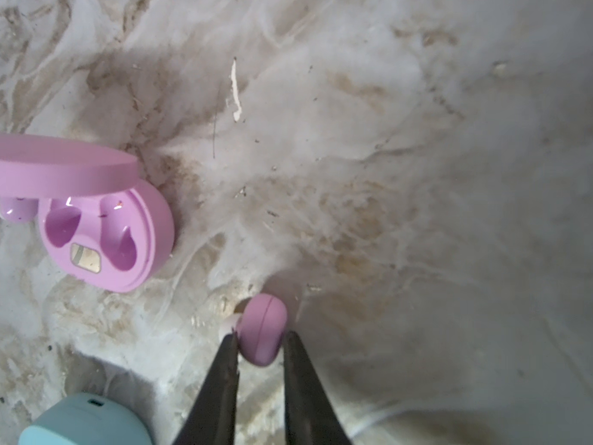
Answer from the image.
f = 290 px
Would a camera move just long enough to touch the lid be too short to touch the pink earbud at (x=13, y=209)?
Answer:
yes
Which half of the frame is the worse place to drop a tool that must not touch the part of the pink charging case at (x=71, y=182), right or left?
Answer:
left
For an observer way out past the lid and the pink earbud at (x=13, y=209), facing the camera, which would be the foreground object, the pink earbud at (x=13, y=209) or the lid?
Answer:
the pink earbud
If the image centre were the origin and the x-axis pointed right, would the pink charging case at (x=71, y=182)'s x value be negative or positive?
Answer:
negative
